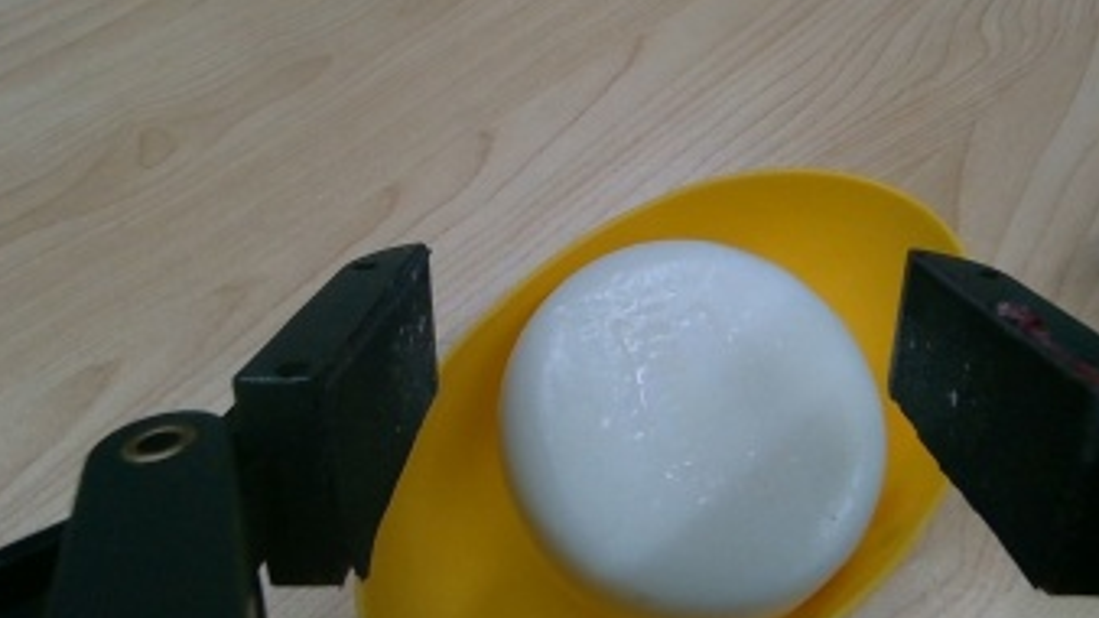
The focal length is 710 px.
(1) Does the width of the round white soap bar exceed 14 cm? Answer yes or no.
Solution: no
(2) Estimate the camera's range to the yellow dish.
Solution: The yellow dish appears at a camera distance of 12.0 cm.
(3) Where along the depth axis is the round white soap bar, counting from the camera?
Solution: From the lens, the round white soap bar is about 11.1 cm away.
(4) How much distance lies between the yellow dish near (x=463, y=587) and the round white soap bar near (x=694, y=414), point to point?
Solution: A string stretched from the yellow dish near (x=463, y=587) to the round white soap bar near (x=694, y=414) would measure 5.0 cm.
